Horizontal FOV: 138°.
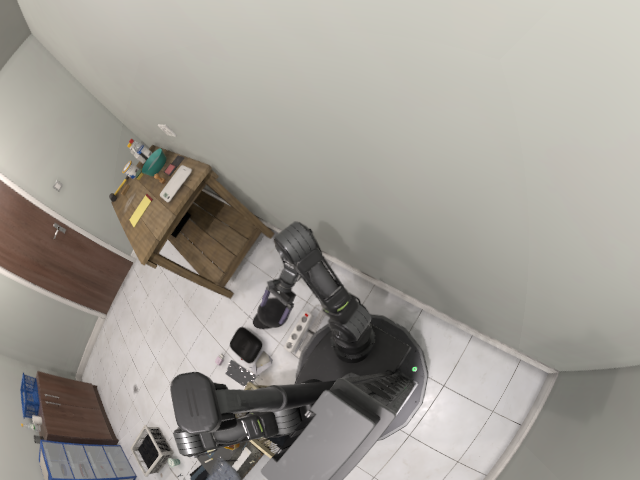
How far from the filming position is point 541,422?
65.1 cm

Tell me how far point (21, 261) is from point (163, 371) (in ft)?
6.287

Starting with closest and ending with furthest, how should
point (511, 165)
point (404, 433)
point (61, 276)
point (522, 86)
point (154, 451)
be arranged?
point (522, 86)
point (511, 165)
point (404, 433)
point (154, 451)
point (61, 276)

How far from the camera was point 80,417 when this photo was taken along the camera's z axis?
140.4cm

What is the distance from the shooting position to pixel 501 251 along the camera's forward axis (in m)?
0.419

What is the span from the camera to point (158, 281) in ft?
7.258

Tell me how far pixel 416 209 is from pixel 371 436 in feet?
1.365

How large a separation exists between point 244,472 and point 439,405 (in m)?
1.113

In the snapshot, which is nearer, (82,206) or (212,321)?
(212,321)

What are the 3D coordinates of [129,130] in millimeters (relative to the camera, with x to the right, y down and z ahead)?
(-1886, -1084, 2007)

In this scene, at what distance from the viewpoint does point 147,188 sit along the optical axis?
58.70 inches

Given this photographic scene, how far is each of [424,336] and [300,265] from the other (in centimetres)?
88.7

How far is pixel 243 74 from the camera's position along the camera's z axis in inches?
15.91

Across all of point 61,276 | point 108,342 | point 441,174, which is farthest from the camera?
point 108,342

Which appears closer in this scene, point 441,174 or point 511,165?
point 511,165

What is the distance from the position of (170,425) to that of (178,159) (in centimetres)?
195.7

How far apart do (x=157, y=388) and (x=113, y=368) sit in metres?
0.920

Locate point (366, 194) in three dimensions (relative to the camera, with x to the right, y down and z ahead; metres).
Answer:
(0.103, -0.100, 0.576)

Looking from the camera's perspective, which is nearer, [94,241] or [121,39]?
[121,39]

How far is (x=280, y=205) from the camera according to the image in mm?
1156

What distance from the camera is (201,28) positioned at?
1.053ft

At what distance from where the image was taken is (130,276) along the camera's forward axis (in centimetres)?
248.5

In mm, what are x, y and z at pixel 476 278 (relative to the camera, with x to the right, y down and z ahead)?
(396, 97, 589)
